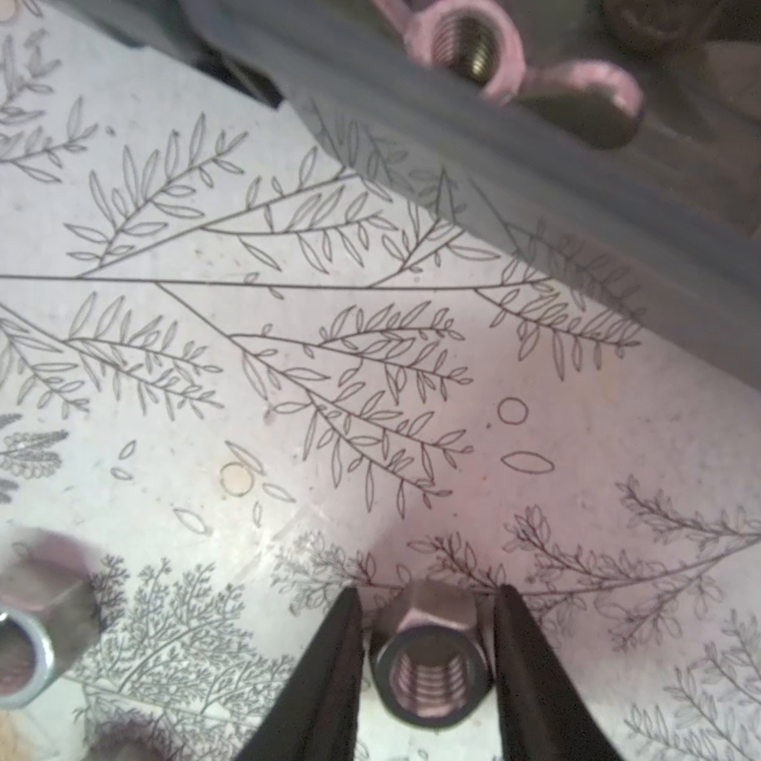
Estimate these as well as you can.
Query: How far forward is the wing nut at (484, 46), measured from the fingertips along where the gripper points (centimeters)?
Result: ~2.2 centimeters.
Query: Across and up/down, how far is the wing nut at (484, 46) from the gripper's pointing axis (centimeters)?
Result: Right by 0.8 centimeters; up by 10.1 centimeters.
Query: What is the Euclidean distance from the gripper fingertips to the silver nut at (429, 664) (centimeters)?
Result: ~1.1 centimeters.
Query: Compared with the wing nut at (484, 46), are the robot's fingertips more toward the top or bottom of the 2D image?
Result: Bottom.
